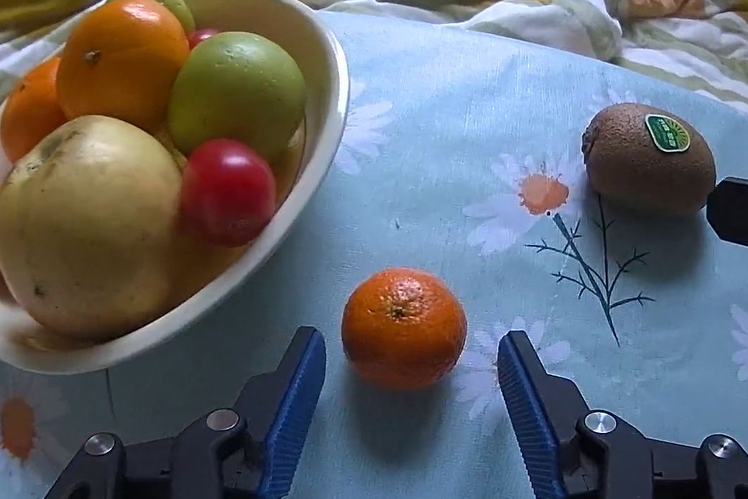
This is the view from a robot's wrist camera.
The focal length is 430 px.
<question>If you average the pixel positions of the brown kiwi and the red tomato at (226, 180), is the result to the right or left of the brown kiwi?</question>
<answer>left</answer>
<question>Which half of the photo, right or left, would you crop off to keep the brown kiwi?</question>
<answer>left</answer>
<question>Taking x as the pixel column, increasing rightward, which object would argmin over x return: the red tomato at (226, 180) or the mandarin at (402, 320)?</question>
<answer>the red tomato</answer>
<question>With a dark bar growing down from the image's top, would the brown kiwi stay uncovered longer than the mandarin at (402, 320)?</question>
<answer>no</answer>
